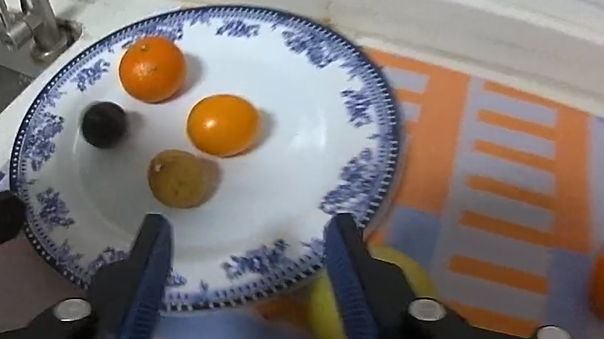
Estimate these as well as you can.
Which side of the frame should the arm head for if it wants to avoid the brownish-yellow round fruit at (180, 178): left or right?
right

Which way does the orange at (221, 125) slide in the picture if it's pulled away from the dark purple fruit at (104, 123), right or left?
right

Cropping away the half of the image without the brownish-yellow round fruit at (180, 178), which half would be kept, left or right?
left

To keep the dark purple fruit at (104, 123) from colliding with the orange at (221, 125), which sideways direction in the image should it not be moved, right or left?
right

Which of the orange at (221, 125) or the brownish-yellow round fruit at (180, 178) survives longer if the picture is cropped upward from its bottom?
the orange

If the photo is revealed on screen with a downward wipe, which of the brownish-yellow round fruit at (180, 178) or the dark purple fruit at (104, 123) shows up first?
the dark purple fruit

